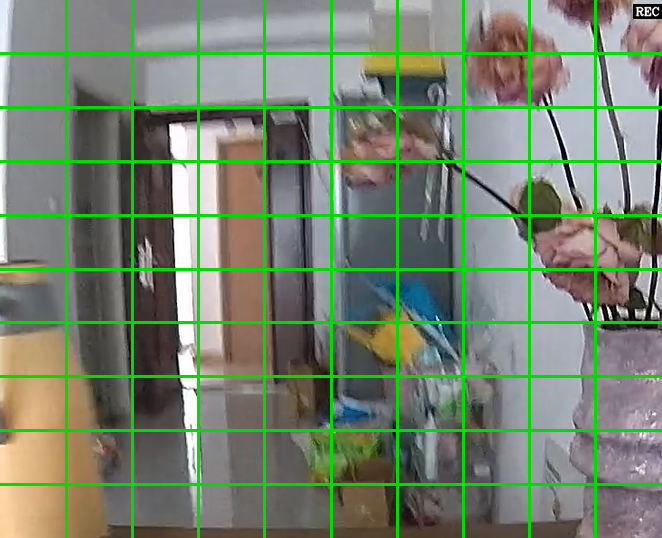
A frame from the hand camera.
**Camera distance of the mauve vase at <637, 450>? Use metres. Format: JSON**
{"answer_m": 0.54}

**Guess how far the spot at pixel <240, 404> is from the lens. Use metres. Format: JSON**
{"answer_m": 4.50}

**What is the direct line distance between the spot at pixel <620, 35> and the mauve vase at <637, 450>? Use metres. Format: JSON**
{"answer_m": 0.84}

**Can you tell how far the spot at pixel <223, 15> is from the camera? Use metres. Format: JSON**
{"answer_m": 4.37}

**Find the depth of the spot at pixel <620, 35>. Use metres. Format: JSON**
{"answer_m": 1.08}

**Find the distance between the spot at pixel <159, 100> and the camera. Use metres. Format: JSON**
{"answer_m": 4.78}

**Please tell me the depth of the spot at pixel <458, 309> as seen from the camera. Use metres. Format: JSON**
{"answer_m": 2.93}

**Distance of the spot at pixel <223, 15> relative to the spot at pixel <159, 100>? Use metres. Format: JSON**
{"answer_m": 0.83}

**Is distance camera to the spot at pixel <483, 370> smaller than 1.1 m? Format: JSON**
{"answer": false}

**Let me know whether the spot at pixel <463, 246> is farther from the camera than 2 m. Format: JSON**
{"answer": true}

